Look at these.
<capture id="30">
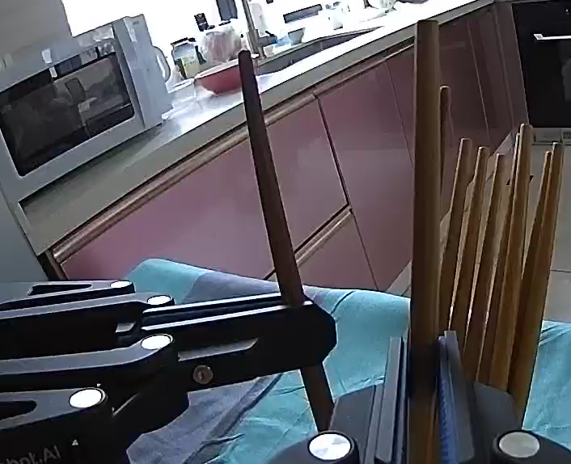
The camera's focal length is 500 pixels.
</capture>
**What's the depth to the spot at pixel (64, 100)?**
89.2 centimeters

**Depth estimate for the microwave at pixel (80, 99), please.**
90.9 centimeters

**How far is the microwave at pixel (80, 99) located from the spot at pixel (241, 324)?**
92.4 centimeters

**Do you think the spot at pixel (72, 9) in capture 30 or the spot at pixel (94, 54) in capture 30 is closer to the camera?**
the spot at pixel (94, 54) in capture 30

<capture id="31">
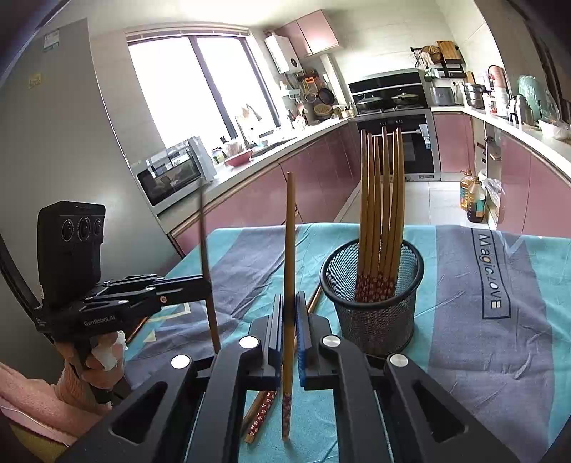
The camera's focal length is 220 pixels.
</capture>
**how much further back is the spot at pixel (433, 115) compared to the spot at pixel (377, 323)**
129.2 centimeters

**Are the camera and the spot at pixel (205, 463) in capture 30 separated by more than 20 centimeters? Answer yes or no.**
yes

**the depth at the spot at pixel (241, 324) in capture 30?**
12.8 centimeters

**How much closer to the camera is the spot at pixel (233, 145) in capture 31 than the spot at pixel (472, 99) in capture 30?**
42.4 centimeters

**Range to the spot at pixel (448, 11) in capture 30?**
164.1 centimeters

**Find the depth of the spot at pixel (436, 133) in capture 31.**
154.5 centimeters

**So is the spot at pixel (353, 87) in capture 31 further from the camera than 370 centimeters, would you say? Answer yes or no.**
no

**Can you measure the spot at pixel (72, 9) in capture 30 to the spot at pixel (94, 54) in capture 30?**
60.6 centimeters

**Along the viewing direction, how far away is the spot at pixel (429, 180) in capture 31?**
190.0 centimeters

